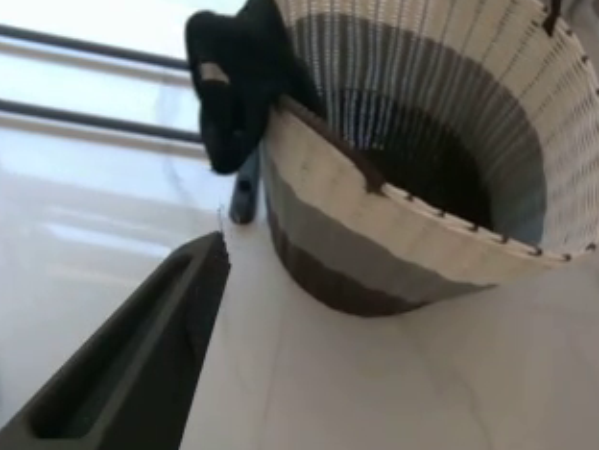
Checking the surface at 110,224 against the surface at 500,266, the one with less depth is the surface at 500,266.
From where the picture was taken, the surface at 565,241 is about 28.7 in away.
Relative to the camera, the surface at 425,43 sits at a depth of 36.7 in.
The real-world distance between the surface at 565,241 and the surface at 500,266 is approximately 4.1 in.
